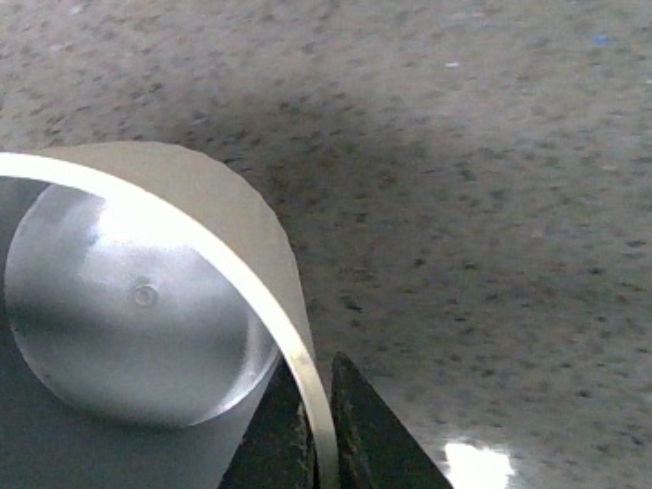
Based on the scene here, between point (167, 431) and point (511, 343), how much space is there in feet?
0.313

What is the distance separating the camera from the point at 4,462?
13.4 cm

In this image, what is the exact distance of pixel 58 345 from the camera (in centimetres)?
16.0

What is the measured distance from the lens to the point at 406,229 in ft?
0.673

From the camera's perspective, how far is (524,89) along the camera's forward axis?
20.4 cm

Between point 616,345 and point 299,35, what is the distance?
0.121 metres

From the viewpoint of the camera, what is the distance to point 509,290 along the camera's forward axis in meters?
0.204

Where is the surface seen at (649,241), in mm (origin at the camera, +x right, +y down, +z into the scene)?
(85, -1, 202)

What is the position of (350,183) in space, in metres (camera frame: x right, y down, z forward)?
(0.006, -0.017, 0.206)

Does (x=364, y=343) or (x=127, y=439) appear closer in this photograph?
(x=127, y=439)

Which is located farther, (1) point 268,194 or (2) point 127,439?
(1) point 268,194

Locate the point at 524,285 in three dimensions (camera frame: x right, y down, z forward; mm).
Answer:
(53, 11, 203)

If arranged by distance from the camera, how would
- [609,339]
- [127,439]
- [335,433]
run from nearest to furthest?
[335,433]
[127,439]
[609,339]

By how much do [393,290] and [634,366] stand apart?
0.213 feet

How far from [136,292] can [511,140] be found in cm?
11.1

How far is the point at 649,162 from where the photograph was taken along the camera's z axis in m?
0.203

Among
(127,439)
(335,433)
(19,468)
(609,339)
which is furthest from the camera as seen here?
(609,339)

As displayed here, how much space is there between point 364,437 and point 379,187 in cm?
13.0

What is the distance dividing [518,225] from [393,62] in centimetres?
5.7

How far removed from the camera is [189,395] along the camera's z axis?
0.165m

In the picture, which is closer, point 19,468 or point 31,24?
point 19,468

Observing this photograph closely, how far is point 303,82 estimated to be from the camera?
0.680 ft

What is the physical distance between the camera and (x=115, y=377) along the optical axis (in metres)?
0.163
